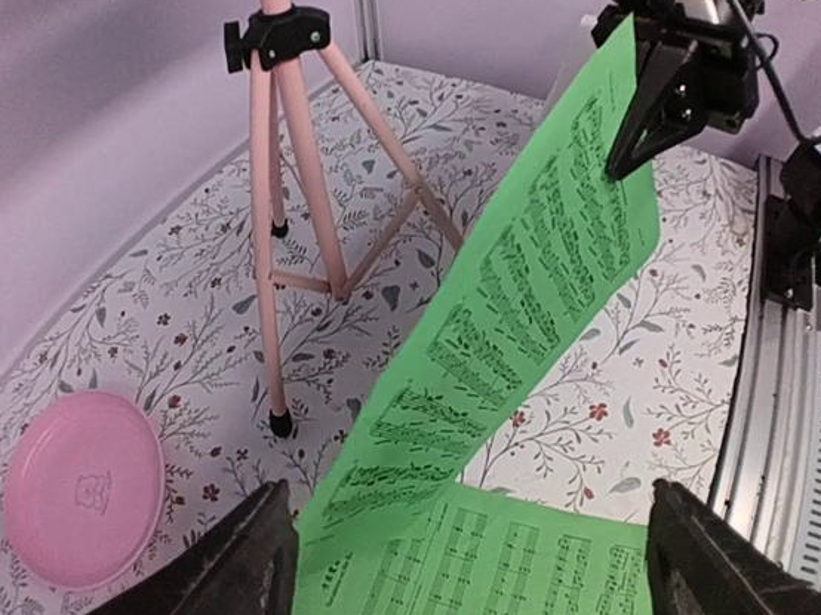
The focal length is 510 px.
What distance lies between the leg near column 282, row 423 and the tips of the gripper? No need to be exact.
354 mm

